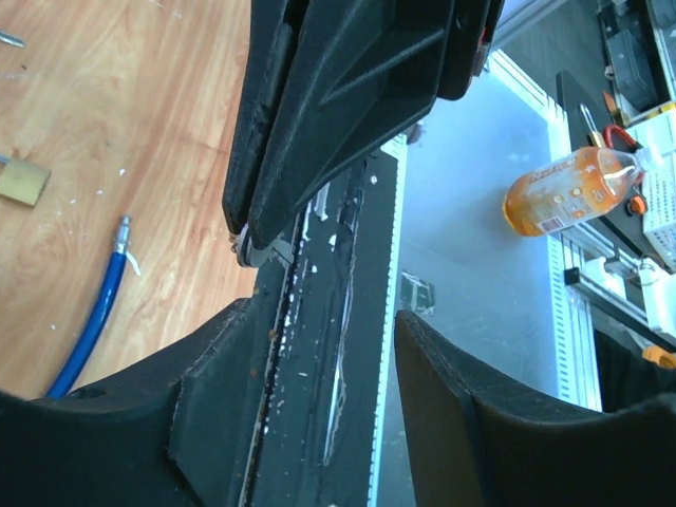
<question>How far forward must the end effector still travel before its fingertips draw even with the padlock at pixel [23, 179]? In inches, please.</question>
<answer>6.3 inches</answer>
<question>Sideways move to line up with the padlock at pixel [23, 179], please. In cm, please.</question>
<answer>21.4 centimetres to the left</answer>
